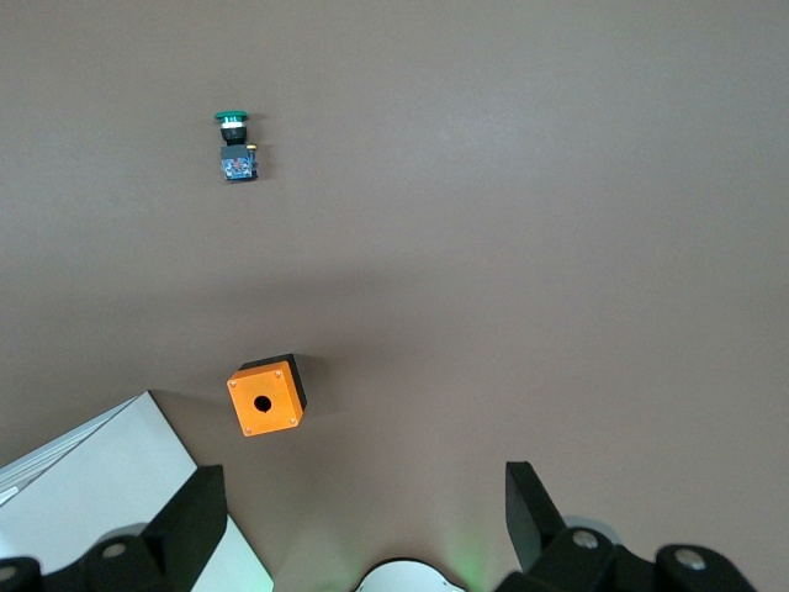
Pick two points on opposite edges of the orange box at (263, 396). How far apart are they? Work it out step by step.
Actual size ≈ 8.6 cm
Edge pixels: (234, 404), (301, 387)
Apparent size = √((301 - 234)² + (404 - 387)²) = 69 px
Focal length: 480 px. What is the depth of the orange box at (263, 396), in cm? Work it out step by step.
Depth = focal length · actual size / apparent size = 480 · 8.6 / 69 = 59.8 cm
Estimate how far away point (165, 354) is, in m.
0.653
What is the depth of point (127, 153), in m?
0.595
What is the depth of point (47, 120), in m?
0.586
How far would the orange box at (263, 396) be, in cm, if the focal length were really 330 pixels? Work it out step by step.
Depth = focal length · actual size / apparent size = 330 · 8.6 / 69 = 41.1 cm
